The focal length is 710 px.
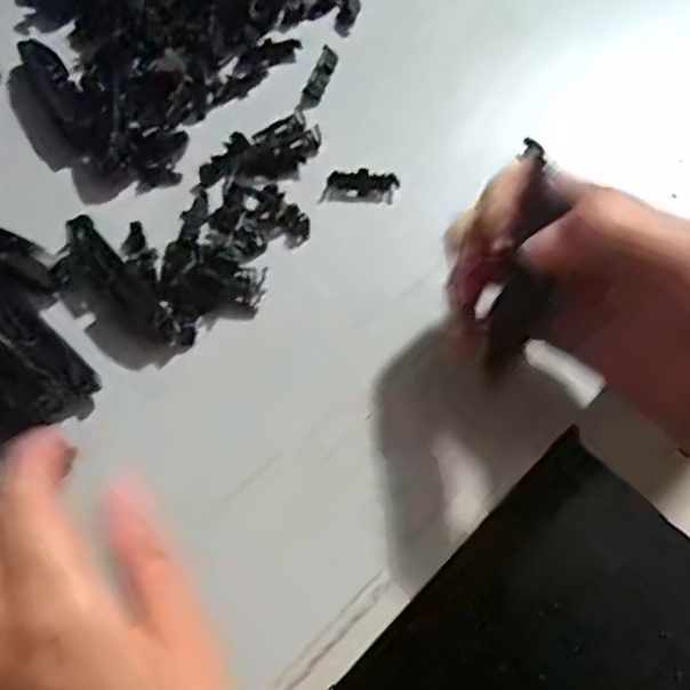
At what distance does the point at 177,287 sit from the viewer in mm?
331

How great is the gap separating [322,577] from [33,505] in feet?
0.506

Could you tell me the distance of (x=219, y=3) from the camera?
40.3 cm

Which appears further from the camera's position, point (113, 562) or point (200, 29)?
point (200, 29)

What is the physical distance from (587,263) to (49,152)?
0.922 feet

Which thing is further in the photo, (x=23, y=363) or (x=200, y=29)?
(x=200, y=29)

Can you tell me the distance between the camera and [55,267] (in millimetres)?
333

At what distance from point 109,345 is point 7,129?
148mm

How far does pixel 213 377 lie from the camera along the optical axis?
32.5 cm

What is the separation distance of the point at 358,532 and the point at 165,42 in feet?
0.918

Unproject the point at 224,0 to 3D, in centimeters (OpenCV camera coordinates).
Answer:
(-6.9, -19.6, 40.4)

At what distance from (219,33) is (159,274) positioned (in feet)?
0.509

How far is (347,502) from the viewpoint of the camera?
34.1 centimetres

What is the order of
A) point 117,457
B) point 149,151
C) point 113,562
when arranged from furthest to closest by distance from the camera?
point 149,151 → point 117,457 → point 113,562

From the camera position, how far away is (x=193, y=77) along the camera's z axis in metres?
0.387

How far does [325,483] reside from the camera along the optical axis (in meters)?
0.340

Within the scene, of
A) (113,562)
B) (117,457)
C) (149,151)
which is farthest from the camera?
(149,151)

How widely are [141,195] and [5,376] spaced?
0.360 feet

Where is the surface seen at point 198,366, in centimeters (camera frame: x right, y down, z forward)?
(-6.7, 1.0, 32.3)

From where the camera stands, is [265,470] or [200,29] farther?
[200,29]

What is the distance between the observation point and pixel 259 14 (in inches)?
16.02

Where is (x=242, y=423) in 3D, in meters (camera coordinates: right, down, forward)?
(-0.048, 0.036, 0.330)

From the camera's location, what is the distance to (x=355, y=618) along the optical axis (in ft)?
0.894
